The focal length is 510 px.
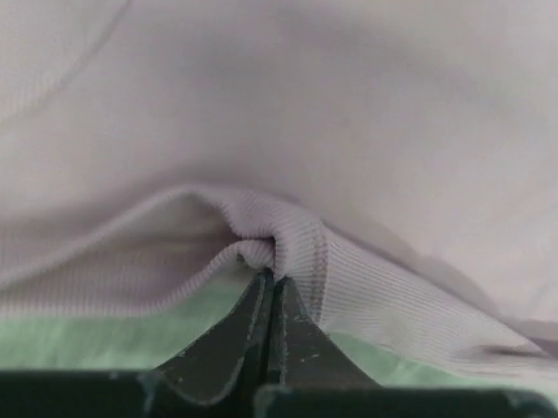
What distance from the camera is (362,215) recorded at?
7.48 inches

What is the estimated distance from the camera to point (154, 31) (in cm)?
14.1

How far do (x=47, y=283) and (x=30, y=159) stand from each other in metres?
0.041

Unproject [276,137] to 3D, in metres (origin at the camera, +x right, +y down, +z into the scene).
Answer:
(-0.001, -0.023, 0.165)

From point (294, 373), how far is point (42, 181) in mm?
105

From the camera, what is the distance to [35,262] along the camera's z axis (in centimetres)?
15.7

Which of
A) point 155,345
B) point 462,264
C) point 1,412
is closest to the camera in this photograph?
point 1,412

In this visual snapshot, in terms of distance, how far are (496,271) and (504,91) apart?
0.278 feet

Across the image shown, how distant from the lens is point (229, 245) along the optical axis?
17.5cm

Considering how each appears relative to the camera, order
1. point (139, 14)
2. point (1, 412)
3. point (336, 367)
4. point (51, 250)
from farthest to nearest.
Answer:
point (51, 250) → point (139, 14) → point (336, 367) → point (1, 412)

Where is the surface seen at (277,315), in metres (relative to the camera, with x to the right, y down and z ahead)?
(0.000, 0.023, 0.111)

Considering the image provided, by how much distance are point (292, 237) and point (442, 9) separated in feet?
0.291

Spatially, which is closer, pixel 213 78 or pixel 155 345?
pixel 213 78

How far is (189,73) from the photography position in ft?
0.486

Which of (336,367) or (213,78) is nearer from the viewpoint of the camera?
(336,367)

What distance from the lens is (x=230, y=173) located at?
6.53 inches

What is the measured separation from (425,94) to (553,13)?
5.6cm

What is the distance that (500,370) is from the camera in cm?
25.2

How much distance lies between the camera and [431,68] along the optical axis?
17.3cm

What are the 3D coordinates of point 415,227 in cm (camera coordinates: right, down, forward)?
(5.4, 0.7, 20.1)

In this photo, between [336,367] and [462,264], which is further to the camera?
[462,264]

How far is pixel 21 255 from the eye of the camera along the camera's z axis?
15.6 centimetres

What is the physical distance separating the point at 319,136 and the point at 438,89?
0.047 m
